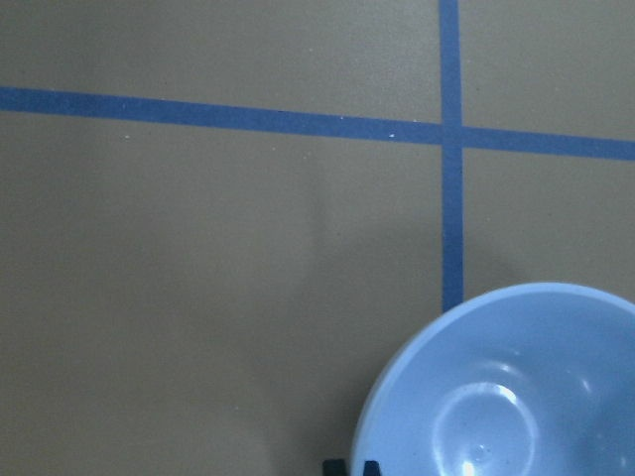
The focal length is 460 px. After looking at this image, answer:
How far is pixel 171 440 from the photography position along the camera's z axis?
180 millimetres

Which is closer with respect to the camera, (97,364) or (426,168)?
(97,364)

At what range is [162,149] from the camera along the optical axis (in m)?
0.19

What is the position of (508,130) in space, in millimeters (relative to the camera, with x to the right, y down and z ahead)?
(90, -52, 217)

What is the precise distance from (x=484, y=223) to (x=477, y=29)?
0.09 meters

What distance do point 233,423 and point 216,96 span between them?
0.14 meters

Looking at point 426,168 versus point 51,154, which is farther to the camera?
point 426,168

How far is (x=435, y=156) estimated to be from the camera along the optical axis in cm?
20.9

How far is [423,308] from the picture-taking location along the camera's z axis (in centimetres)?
20.2

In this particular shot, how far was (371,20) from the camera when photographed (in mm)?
210

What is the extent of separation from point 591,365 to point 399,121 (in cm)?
12.7

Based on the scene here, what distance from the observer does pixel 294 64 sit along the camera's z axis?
0.20 metres

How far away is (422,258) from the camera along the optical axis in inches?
8.02

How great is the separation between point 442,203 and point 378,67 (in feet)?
0.22

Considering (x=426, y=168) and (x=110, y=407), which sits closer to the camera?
(x=110, y=407)

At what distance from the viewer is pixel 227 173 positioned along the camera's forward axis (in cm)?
19.3

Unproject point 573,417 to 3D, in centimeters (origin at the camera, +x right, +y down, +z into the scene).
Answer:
(10.5, 7.3, 18.7)

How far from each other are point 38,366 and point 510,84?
9.34 inches

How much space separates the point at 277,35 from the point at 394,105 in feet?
0.20

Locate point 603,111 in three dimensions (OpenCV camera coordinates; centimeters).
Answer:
(14.1, -6.3, 22.6)

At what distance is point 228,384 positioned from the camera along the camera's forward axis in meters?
0.19
